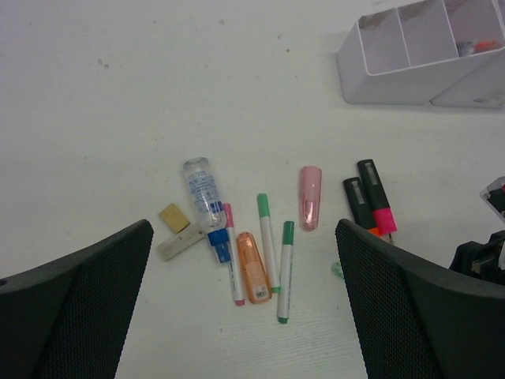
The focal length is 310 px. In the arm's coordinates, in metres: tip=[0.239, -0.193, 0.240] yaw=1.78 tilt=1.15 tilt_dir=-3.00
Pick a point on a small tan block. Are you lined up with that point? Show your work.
Small tan block: at (173, 217)
Where the gripper would land if lowered straight down: (219, 270)
Gap right in the picture ≈ -0.057 m
Gap up in the picture ≈ 0.059 m
Picture right, in the arm's axes = (cos(yaw), sin(yaw)) = (cos(1.78), sin(1.78)) = (-0.208, 0.978)
Picture up, in the arm's axes = (-sin(yaw), cos(yaw)) = (-0.978, -0.208)
Move = gap right * picture right + gap up * picture up = -0.057 * (-0.208, 0.978) + 0.059 * (-0.978, -0.208) = (-0.046, -0.068) m
New position = tip + move = (0.239, -0.193) + (-0.046, -0.068) = (0.193, -0.261) m
Length of the move = sqrt((-0.046)^2 + (-0.068)^2) = 0.082 m
Lined up (within 0.02 m)? 0.082 >= 0.02, so no
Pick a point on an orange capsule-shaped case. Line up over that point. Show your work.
Orange capsule-shaped case: at (254, 268)
Where the gripper would land if lowered straight down: (219, 270)
Gap right in the picture ≈ 0.040 m
Gap up in the picture ≈ 0.001 m
Picture right, in the arm's axes = (cos(yaw), sin(yaw)) = (cos(1.78), sin(1.78)) = (-0.208, 0.978)
Picture up, in the arm's axes = (-sin(yaw), cos(yaw)) = (-0.978, -0.208)
Move = gap right * picture right + gap up * picture up = 0.040 * (-0.208, 0.978) + 0.001 * (-0.978, -0.208) = (-0.009, 0.039) m
New position = tip + move = (0.239, -0.193) + (-0.009, 0.039) = (0.230, -0.154) m
Length of the move = sqrt((-0.009)^2 + 0.039^2) = 0.040 m
Lined up already (within 0.02 m)? 0.040 >= 0.02, so no
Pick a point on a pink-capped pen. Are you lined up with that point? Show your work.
Pink-capped pen: at (233, 257)
Where the gripper would land if lowered straight down: (219, 270)
Gap right in the picture ≈ 0.016 m
Gap up in the picture ≈ 0.015 m
Picture right, in the arm's axes = (cos(yaw), sin(yaw)) = (cos(1.78), sin(1.78)) = (-0.208, 0.978)
Picture up, in the arm's axes = (-sin(yaw), cos(yaw)) = (-0.978, -0.208)
Move = gap right * picture right + gap up * picture up = 0.016 * (-0.208, 0.978) + 0.015 * (-0.978, -0.208) = (-0.018, 0.013) m
New position = tip + move = (0.239, -0.193) + (-0.018, 0.013) = (0.221, -0.180) m
Length of the move = sqrt((-0.018)^2 + 0.013^2) = 0.022 m
Lined up (within 0.02 m)? 0.022 >= 0.02, so no
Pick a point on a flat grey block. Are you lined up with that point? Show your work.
Flat grey block: at (180, 241)
Where the gripper would land if lowered straight down: (219, 270)
Gap right in the picture ≈ -0.047 m
Gap up in the picture ≈ 0.032 m
Picture right, in the arm's axes = (cos(yaw), sin(yaw)) = (cos(1.78), sin(1.78)) = (-0.208, 0.978)
Picture up, in the arm's axes = (-sin(yaw), cos(yaw)) = (-0.978, -0.208)
Move = gap right * picture right + gap up * picture up = -0.047 * (-0.208, 0.978) + 0.032 * (-0.978, -0.208) = (-0.022, -0.053) m
New position = tip + move = (0.239, -0.193) + (-0.022, -0.053) = (0.217, -0.246) m
Length of the move = sqrt((-0.022)^2 + (-0.053)^2) = 0.057 m
Lined up (within 0.02 m)? 0.057 >= 0.02, so no
